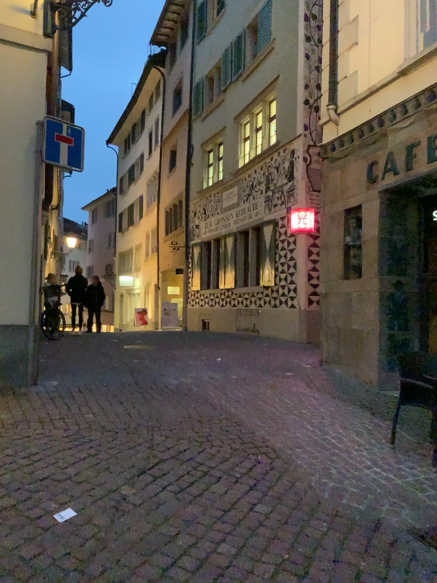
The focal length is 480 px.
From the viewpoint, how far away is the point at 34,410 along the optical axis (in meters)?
4.41

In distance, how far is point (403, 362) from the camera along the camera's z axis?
13.4 feet

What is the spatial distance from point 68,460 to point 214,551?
53.5 inches

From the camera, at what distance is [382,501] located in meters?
3.11

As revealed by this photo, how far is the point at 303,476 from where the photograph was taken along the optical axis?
3.43 m

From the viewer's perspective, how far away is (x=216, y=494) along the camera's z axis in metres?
3.03

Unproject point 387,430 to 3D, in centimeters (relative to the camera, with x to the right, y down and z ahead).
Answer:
(156, 133, 445)

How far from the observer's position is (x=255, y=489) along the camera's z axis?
3.15m

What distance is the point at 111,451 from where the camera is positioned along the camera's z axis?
11.7 feet

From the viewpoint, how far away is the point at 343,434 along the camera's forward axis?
170 inches

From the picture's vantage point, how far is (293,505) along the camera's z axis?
2969 mm

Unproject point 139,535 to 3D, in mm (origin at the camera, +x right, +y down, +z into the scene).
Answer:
(-403, 1279, 2475)

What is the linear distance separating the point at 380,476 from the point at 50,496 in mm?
2262

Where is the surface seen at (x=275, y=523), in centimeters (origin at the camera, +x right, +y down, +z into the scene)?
(33, 135, 273)
